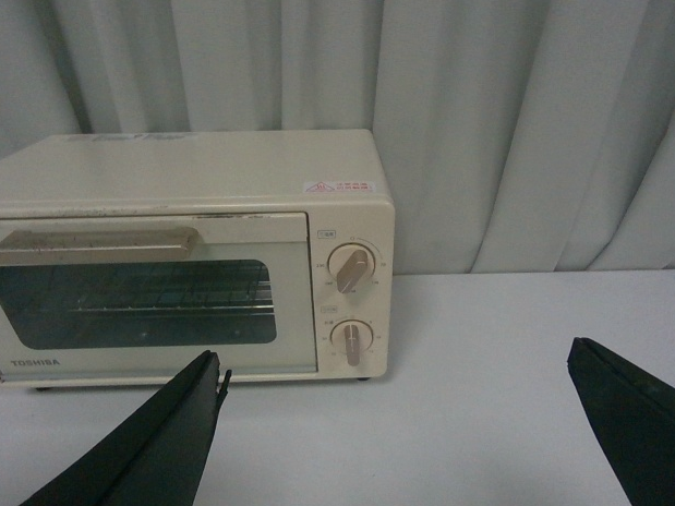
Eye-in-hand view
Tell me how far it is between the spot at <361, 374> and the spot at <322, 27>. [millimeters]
about 335 millimeters
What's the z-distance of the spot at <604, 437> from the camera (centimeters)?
about 8.8 centimeters
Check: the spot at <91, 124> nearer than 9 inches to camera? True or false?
false
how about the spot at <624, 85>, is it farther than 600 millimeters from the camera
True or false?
false
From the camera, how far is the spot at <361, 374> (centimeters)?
about 40.6 centimeters
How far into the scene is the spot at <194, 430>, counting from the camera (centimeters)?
about 8.5 centimeters
